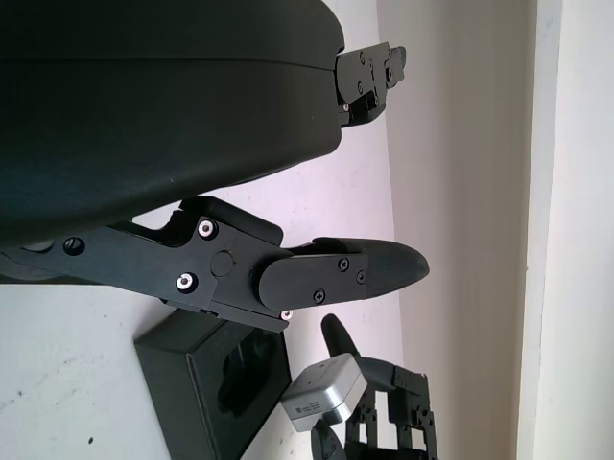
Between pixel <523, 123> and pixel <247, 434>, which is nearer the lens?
pixel <247, 434>
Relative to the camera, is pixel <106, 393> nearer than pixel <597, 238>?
Yes
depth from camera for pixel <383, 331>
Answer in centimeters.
51.8
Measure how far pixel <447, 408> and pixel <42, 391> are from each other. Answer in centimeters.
63.4
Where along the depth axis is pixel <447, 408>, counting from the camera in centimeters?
62.3
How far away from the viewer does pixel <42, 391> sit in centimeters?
14.4
